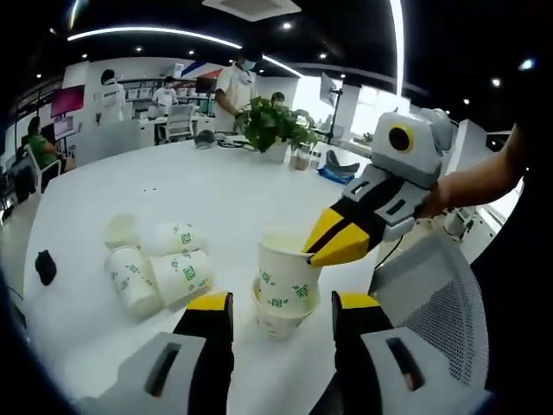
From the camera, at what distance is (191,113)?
8.056 ft

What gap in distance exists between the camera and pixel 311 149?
32.90 inches

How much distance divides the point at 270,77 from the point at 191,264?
23.584ft

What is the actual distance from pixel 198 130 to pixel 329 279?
315.9 cm

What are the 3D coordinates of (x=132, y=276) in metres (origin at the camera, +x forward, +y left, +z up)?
(0.163, 0.188, -0.087)

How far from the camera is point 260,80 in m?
5.767

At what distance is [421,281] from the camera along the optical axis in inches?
8.83

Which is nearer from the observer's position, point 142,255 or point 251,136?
point 142,255

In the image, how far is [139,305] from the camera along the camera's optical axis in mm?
150

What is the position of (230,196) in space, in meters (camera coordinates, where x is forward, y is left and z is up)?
(0.510, 0.144, 0.030)

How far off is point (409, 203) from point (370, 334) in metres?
0.130

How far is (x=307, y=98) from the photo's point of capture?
514.3 cm

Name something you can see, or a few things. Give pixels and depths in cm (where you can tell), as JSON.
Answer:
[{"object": "upright cup", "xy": [289, 272], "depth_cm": 14.2}, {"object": "mesh chair", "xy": [432, 303]}, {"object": "table", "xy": [217, 186], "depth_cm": 55.1}, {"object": "potted plant", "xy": [274, 126], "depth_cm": 71.5}]

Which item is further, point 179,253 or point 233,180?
point 233,180

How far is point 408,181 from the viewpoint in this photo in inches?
6.15

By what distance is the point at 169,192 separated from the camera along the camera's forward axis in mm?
467

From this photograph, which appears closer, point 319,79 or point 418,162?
point 418,162

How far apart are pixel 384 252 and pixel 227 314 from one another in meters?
2.061
